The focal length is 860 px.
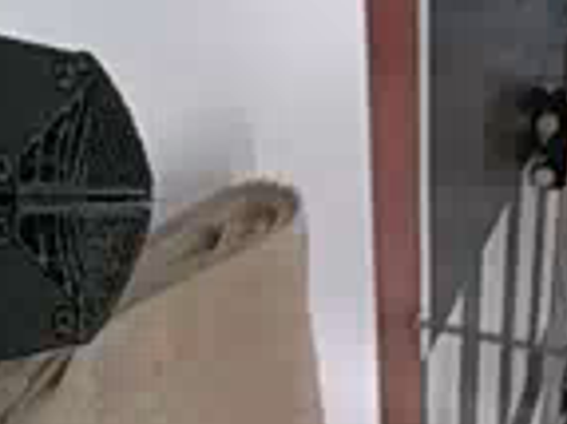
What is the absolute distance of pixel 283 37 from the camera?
439mm

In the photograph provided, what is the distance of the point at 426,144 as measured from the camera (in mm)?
3577

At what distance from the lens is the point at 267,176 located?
0.45 meters

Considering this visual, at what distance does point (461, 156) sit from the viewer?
4091 mm

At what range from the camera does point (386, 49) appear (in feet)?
10.02

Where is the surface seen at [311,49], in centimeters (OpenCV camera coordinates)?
(1.7, -8.8, 46.6)

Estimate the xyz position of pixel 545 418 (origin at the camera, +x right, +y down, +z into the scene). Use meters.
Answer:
(2.430, 1.922, 7.716)

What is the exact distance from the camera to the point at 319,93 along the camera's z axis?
486 mm

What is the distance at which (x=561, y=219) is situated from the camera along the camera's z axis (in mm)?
6881

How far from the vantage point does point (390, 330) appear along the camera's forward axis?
3.52 meters

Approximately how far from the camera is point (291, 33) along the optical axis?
0.44m

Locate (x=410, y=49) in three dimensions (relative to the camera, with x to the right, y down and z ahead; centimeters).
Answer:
(49.0, -62.1, 323.9)
